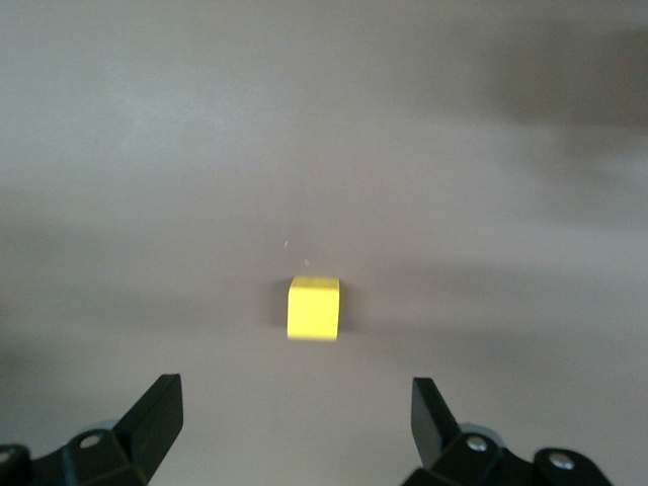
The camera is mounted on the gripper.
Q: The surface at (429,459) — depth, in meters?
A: approximately 0.122 m
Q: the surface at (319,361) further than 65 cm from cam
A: no
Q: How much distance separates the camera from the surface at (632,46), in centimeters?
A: approximately 38.4 cm
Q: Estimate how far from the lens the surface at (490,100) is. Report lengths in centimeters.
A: approximately 39.5 cm
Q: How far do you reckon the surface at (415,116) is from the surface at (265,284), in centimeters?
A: approximately 23.7 cm
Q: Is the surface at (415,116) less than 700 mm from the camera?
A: yes
